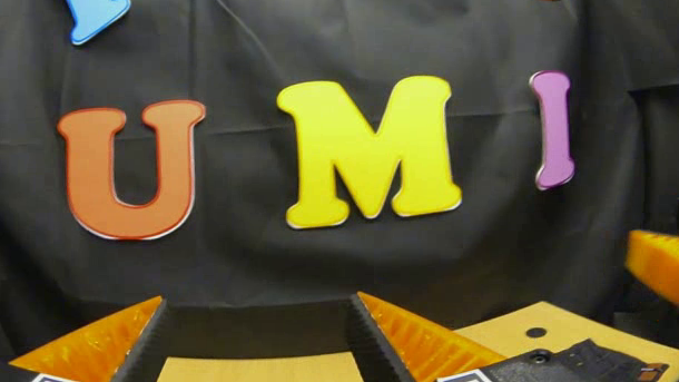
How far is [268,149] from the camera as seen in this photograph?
620 millimetres

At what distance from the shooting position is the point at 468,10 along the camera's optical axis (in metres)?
0.64

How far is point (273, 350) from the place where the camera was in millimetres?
676

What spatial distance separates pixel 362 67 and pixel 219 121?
286 mm

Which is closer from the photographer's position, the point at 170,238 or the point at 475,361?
the point at 475,361

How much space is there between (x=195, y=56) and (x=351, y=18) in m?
0.31

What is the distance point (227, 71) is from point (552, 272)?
0.83 metres

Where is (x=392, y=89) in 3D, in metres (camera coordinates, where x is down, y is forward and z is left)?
(-0.210, 0.638, -0.105)

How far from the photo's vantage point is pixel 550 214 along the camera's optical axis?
664 millimetres

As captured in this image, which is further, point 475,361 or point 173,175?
point 173,175

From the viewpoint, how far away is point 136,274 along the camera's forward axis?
23.56 inches

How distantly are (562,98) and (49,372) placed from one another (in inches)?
33.29

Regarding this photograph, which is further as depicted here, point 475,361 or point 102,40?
point 102,40

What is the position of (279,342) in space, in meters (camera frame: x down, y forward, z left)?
(0.360, 0.676, 0.107)

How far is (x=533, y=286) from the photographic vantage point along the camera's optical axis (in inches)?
27.48

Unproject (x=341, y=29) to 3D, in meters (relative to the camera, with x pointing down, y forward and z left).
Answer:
(-0.338, 0.603, -0.015)

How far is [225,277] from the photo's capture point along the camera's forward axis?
2.061 ft

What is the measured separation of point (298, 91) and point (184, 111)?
215mm

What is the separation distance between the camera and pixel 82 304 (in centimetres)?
59.7

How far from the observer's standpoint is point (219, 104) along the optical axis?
597 millimetres

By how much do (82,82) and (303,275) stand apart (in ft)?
2.04
